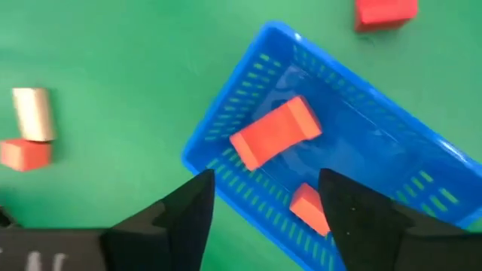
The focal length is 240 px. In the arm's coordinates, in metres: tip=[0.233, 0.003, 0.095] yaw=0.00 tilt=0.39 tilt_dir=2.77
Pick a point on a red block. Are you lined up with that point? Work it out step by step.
Red block: at (25, 154)
Where the gripper would land: (294, 141)
Offset right in the picture ≈ -0.306 m
Offset up in the picture ≈ -0.040 m
Picture right, in the arm's axes = (cos(yaw), sin(yaw)) = (cos(0.00), sin(0.00)) = (1.000, 0.000)
Picture up, in the arm's axes = (-sin(yaw), cos(yaw)) = (0.000, 1.000)
Move = offset right × picture right + offset up × picture up = -0.306 × (1.000, 0.000) + (-0.040) × (0.000, 1.000) = (-0.306, -0.040) m
New position = tip + move = (0.233, 0.003) + (-0.306, -0.040) = (-0.073, -0.037) m
Distance to move = √((-0.306)² + (-0.040)²) = 0.309 m
Lined up (within 0.02 m)? 0.309 ≥ 0.02, so no
